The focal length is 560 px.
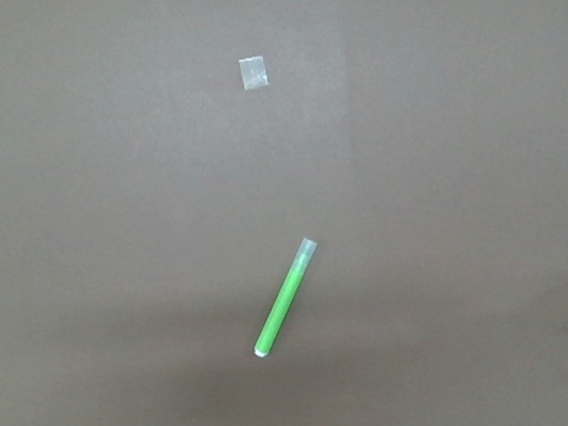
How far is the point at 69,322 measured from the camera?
1.886 ft

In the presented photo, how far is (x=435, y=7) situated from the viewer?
1.878ft

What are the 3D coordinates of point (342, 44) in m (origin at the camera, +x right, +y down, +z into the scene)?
(0.057, -0.167, 0.570)

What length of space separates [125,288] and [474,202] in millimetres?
371

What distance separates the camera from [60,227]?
0.57m

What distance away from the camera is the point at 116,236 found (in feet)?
1.88

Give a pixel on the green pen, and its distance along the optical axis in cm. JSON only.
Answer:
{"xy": [285, 298], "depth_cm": 57.6}

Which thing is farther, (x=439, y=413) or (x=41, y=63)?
(x=439, y=413)

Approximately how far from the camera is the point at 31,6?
0.55 meters

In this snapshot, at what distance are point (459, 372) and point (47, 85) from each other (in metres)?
0.52

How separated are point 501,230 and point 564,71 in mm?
171

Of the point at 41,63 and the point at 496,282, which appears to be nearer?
the point at 41,63

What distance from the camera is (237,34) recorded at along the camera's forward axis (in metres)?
0.56

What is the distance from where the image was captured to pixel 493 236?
0.59 m

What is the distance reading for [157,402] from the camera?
584 millimetres

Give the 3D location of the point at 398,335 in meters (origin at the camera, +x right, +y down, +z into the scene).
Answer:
(0.121, 0.129, 0.592)

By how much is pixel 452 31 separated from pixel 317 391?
0.40m
